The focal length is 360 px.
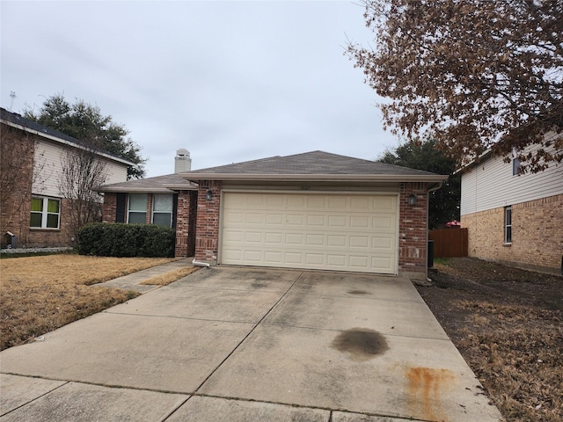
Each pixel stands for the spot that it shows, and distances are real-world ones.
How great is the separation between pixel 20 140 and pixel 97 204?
12.7 feet

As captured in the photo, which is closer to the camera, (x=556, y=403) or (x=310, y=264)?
(x=556, y=403)

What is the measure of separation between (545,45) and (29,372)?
9601 mm

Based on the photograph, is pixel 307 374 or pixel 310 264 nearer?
pixel 307 374

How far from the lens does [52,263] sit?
1080cm

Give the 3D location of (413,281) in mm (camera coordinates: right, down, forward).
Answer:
(3273, 1751, 9000)

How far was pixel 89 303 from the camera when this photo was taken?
20.4ft

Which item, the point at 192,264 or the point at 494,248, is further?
the point at 494,248

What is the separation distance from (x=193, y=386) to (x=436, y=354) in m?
2.80

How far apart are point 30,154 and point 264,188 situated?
11.7 meters

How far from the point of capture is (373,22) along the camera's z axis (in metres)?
8.42

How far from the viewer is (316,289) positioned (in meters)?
7.80

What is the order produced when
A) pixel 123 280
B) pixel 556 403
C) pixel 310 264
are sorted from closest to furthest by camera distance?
1. pixel 556 403
2. pixel 123 280
3. pixel 310 264

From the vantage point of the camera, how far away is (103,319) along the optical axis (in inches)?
219

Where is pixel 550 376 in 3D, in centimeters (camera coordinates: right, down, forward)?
(272, 168, 368)

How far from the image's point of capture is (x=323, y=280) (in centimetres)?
874

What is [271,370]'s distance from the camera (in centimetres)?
385

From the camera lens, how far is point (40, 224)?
17.0 metres

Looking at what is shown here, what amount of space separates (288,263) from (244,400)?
7.03m

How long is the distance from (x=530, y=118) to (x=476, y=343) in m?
5.38

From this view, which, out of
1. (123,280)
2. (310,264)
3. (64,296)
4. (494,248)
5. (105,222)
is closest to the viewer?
(64,296)

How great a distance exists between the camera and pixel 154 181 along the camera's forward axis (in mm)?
15422

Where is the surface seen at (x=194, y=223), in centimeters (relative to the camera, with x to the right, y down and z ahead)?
(-319, 47, 1338)
